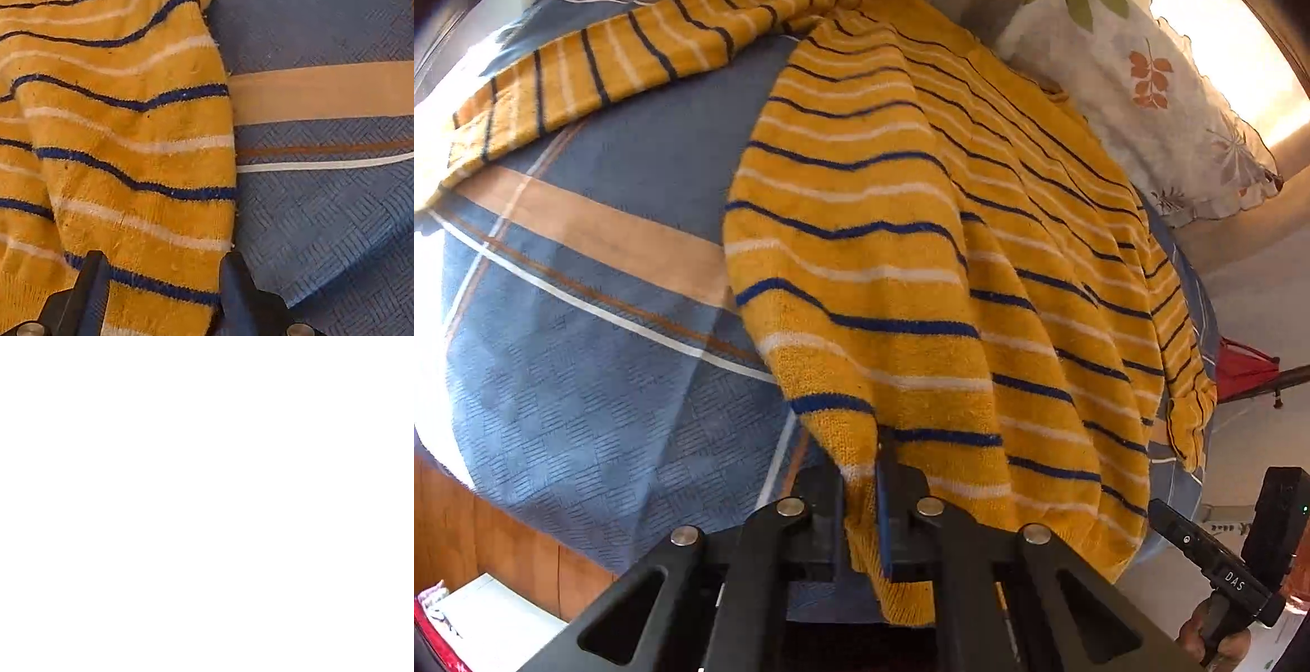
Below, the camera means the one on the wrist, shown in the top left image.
Is the camera more than 30 cm away from the blue cover at (x=380, y=220)? (yes/no) no
distance from camera to the point at (x=406, y=302)? Approximately 11.9 cm.
What's the depth of the point at (x=78, y=32) in this frame? Around 19.8 cm.
Tell me the distance between the camera and the point at (x=204, y=293). 13.6 cm or so.
Guess how far the point at (x=334, y=144) is from the lens. 14.5 cm from the camera.
Depth reading at the point at (x=125, y=188)? Depth: 15.4 cm.
Measure the straight-line distance from the blue cover at (x=380, y=220) to the point at (x=78, y=32). Best guess: 18.5 cm.
